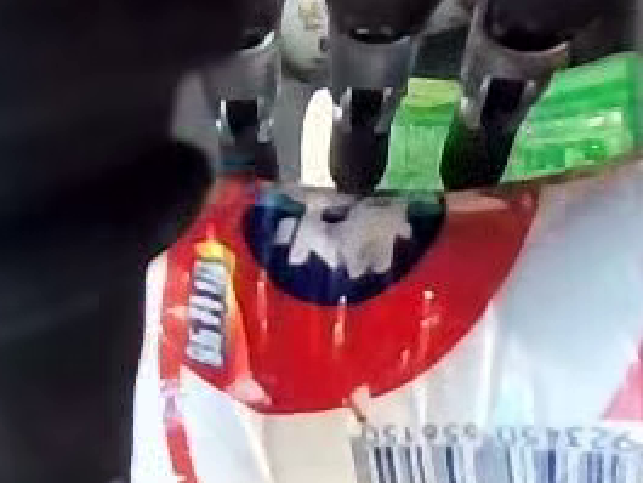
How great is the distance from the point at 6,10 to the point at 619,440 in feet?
0.33

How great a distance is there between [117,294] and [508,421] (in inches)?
2.89

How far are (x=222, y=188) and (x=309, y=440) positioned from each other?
0.05 meters

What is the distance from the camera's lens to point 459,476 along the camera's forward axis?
118 mm

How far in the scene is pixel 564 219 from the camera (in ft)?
0.40

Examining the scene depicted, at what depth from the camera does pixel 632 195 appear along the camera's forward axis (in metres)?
0.12

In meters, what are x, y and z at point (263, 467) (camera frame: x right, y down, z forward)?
(-0.010, 0.040, 0.126)

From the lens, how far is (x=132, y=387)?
0.236 ft

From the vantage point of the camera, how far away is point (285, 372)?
125 mm

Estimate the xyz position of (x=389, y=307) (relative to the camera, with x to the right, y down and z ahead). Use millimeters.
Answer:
(11, 11, 122)

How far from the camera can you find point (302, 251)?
5.03 inches

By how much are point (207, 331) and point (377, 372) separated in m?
0.03

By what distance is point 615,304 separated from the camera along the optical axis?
0.11m

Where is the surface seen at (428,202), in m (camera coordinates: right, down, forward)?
(0.018, -0.006, 0.131)

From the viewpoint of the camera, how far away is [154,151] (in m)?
0.06

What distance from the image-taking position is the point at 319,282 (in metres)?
0.12
